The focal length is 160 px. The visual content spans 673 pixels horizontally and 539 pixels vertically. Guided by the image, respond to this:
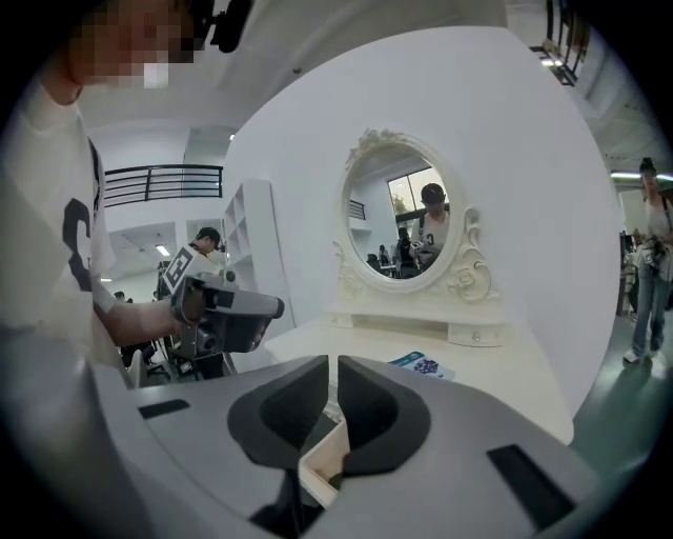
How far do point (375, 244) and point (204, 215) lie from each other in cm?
326.4

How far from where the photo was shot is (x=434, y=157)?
1.409 feet

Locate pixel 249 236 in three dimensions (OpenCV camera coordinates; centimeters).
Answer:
(-65.8, -30.0, 113.6)

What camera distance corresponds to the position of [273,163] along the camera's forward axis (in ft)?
3.923

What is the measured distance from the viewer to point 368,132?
1.778 feet

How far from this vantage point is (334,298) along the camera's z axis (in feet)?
3.061

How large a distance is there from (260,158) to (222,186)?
2135 millimetres

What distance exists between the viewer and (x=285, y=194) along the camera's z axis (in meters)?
1.129

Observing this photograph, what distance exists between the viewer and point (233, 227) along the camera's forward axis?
1424mm

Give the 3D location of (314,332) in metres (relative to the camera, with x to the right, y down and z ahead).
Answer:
(-0.091, 0.267, 0.718)

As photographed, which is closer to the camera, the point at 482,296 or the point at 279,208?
the point at 482,296

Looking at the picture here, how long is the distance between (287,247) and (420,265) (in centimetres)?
97.3

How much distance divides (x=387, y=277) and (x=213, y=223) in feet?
10.821

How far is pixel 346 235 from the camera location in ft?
2.491

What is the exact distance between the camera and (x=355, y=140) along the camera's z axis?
25.13 inches

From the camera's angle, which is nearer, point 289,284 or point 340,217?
point 340,217

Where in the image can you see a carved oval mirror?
(406, 217)

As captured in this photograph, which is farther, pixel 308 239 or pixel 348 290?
pixel 308 239
